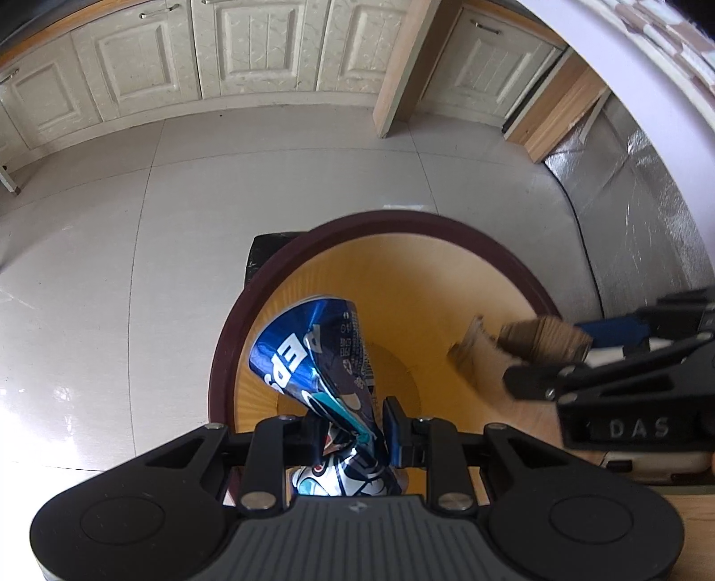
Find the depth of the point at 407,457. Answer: Somewhere near 10.3 centimeters.
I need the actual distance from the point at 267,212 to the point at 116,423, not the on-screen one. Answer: Around 60.0 centimeters.
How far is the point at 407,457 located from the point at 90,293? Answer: I'd say 84.0 centimeters.
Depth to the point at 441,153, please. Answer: The point at 441,153 sits about 92.0 centimeters away.
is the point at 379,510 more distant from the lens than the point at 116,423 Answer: no
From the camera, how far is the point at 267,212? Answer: The depth is 75.2 centimeters.
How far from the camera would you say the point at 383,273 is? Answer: Estimated at 26.6 centimeters.
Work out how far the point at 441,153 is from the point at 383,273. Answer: 85.8 centimeters or so.
